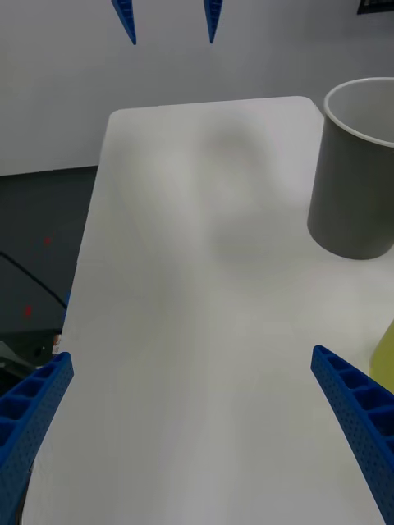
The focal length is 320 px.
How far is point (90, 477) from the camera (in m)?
0.37
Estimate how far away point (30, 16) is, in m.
1.39
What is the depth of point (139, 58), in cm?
156.3
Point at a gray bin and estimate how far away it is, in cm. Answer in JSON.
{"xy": [354, 188], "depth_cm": 45.1}
